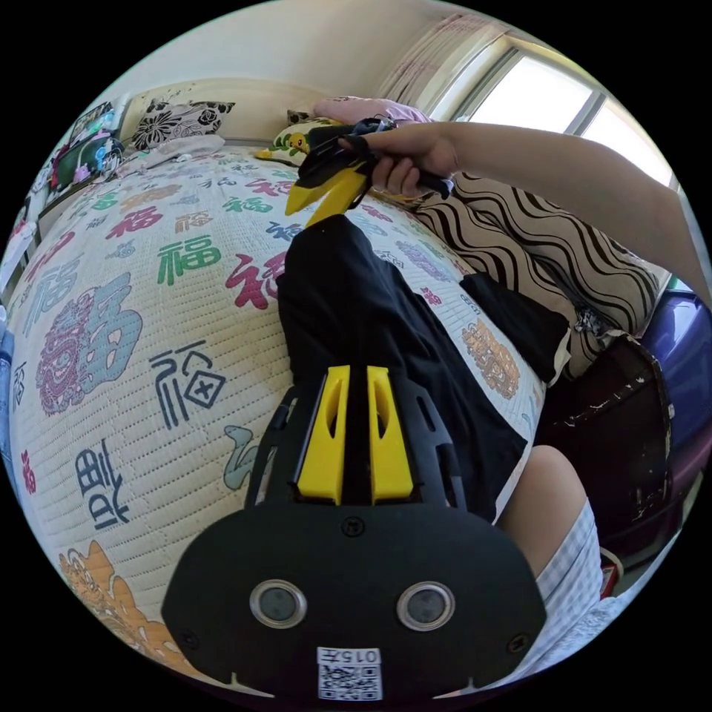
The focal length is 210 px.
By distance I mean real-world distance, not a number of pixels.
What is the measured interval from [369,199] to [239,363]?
0.82m

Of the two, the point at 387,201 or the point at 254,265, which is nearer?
the point at 254,265

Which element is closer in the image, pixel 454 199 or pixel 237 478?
pixel 237 478

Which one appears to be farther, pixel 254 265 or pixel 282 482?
pixel 254 265

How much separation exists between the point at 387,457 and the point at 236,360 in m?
0.15

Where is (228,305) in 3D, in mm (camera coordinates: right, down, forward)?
(-130, -59, 181)

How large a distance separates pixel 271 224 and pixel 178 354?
0.26 metres

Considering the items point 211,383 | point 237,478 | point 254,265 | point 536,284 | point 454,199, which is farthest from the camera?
point 454,199

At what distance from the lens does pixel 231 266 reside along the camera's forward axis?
0.21 meters

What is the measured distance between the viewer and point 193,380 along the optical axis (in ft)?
0.45

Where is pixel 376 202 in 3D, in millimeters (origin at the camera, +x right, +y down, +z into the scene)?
(73, -631, 670)

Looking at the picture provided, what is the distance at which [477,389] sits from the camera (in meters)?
0.25

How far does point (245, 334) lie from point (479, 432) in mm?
266

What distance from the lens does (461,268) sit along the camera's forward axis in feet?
2.00

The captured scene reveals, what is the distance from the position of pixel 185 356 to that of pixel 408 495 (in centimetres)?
18.9

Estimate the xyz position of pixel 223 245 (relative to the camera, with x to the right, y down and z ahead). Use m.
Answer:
(-0.180, -0.158, 0.218)

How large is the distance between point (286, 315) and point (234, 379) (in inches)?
2.91

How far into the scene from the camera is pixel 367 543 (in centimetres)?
4.1

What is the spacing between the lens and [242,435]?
0.439ft

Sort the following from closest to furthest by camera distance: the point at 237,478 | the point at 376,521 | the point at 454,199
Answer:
the point at 376,521
the point at 237,478
the point at 454,199

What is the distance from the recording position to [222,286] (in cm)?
18.8

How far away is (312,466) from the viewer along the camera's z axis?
0.223ft

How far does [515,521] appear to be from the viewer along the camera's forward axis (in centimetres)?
19.2
